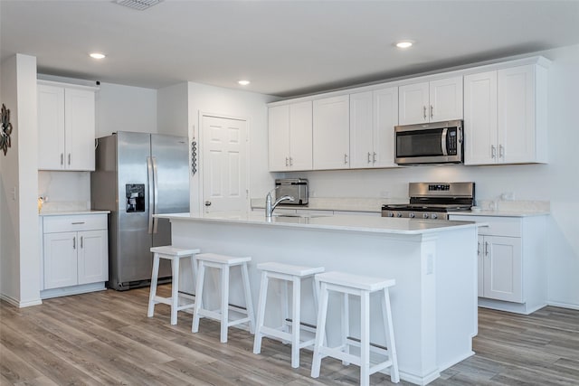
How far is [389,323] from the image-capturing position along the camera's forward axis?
2771mm

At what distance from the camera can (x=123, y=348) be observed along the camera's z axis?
3.43m

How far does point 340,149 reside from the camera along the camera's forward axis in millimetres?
6027

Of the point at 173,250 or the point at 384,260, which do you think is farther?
the point at 173,250

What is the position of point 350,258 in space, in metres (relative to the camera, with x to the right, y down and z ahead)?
(0.39, 0.42, 3.14)

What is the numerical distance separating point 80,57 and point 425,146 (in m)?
3.58

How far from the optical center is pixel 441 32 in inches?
160

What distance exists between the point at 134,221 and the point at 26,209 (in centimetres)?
109

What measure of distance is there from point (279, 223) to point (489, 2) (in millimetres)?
2133

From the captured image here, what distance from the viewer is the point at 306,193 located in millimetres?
6711

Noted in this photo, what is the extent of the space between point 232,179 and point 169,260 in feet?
4.46

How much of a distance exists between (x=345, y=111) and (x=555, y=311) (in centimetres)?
309

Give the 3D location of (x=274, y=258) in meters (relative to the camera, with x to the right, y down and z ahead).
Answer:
(-0.11, 0.49, 3.64)

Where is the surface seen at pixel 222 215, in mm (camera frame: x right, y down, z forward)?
(-580, 195, 4242)

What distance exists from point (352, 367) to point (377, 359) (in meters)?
0.16

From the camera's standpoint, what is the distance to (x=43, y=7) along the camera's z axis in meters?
3.50

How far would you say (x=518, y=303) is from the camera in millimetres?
4332

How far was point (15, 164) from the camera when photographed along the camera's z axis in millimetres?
4777

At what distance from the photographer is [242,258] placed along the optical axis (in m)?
3.69

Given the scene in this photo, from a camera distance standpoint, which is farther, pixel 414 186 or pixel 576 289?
pixel 414 186

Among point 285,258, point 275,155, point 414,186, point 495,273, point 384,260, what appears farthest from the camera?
point 275,155

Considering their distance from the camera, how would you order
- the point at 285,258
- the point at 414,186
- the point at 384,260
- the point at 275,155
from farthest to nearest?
the point at 275,155, the point at 414,186, the point at 285,258, the point at 384,260

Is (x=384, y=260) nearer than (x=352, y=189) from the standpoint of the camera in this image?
Yes
